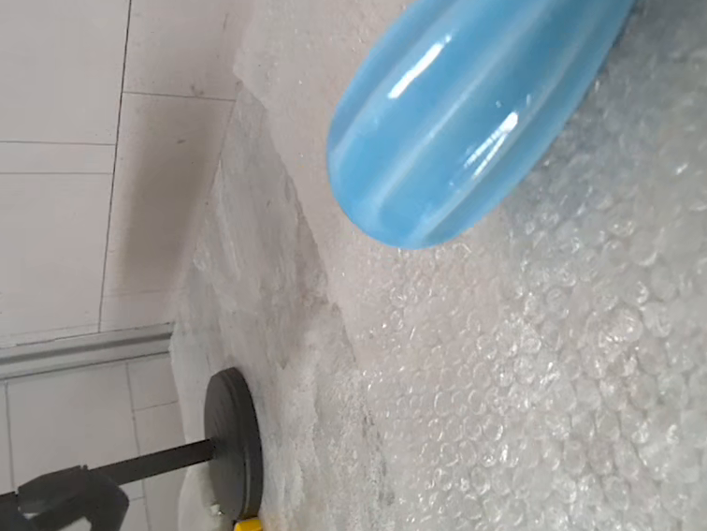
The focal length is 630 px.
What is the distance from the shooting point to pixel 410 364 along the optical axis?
300mm

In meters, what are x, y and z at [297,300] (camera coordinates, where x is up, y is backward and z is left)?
(-0.021, -0.432, 0.032)

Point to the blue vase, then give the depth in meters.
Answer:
(510, 36), 0.140 meters

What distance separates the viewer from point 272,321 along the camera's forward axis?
1.586 feet

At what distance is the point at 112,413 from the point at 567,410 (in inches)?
29.34

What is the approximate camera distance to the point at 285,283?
0.449 m

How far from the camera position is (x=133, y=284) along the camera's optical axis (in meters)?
0.791

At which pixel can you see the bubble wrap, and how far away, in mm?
(676,359), 163 mm

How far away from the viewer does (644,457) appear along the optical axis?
6.95 inches

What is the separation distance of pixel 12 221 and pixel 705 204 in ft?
2.087

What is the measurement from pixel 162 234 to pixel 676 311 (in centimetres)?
63.1

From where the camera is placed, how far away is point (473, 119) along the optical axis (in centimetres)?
15.1

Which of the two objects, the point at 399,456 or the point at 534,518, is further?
the point at 399,456

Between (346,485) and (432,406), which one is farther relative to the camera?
(346,485)

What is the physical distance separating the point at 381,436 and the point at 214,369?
0.358 meters

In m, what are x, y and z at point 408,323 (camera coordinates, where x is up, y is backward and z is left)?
(-0.025, -0.298, -0.028)

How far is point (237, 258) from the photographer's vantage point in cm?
55.9

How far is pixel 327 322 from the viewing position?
0.390 metres

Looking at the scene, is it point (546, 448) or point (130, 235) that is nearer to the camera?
point (546, 448)
